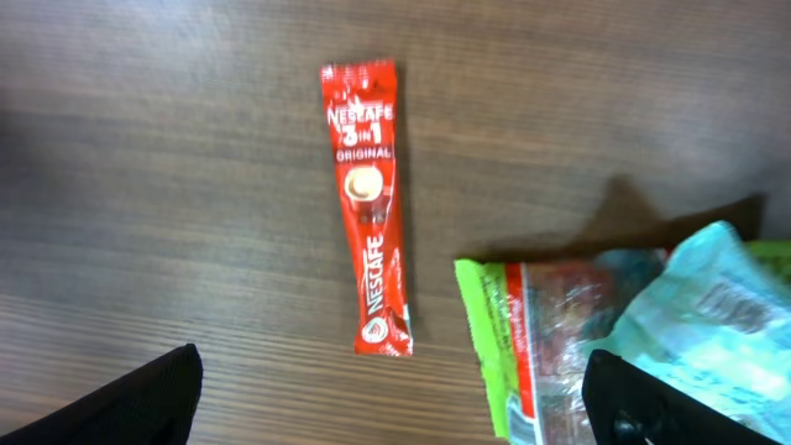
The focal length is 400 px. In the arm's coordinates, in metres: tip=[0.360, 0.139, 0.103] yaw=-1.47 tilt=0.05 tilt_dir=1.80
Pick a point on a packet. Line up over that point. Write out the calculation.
Packet: pixel (359, 85)
Going straight down, the gripper lands at: (405, 193)
Offset right in the image ≈ -0.021 m
Offset up in the image ≈ 0.051 m
Image right, in the arm's axes = (cos(yaw), sin(yaw)) = (cos(-1.47), sin(-1.47)) = (0.101, -0.995)
Image up, in the arm's axes = (-sin(yaw), cos(yaw)) = (0.995, 0.101)
Move = offset right × image right + offset up × image up = -0.021 × (0.101, -0.995) + 0.051 × (0.995, 0.101) = (0.049, 0.026) m
New position = tip + move = (0.360, 0.139) + (0.049, 0.026) = (0.409, 0.165) m
Distance to move = √(0.049² + 0.026²) = 0.055 m
Lined up before moving (within 0.02 m)? 0.055 ≥ 0.02, so no
